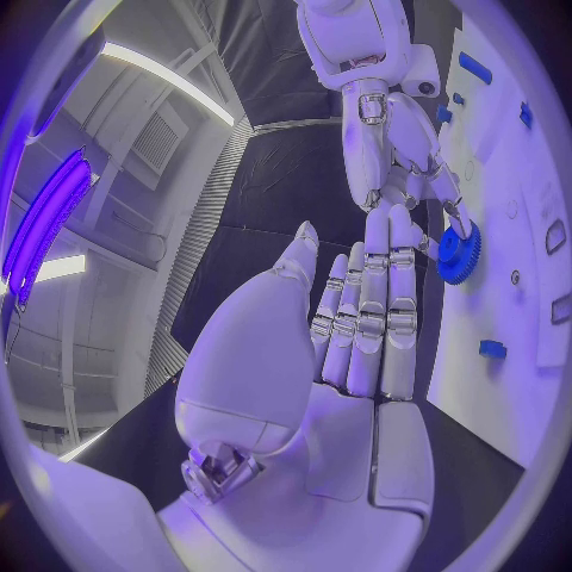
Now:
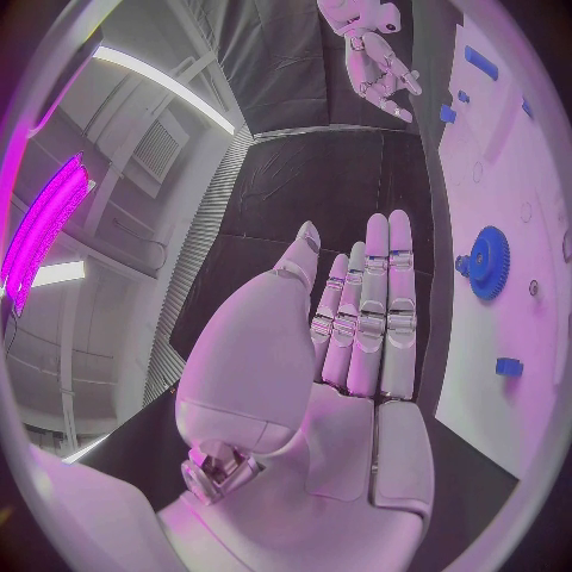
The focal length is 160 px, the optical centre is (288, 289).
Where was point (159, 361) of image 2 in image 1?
[160, 353]
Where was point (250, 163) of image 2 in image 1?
[250, 155]
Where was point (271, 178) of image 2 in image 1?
[271, 170]
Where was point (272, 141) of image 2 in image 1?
[272, 132]
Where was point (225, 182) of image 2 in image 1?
[225, 174]
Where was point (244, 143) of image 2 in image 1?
[244, 135]
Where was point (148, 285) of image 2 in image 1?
[148, 277]
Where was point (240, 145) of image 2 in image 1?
[240, 137]
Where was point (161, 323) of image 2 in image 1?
[162, 315]
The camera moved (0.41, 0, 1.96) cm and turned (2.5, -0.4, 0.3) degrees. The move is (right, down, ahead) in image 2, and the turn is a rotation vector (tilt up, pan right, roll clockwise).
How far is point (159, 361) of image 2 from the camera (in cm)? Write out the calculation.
Match in image 1: (160, 353)
Lens distortion: too large to triangulate
Estimated depth ≈ 109.5 cm
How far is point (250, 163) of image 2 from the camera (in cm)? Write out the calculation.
Match in image 1: (250, 155)
Lens distortion: too large to triangulate
Estimated depth ≈ 114.4 cm
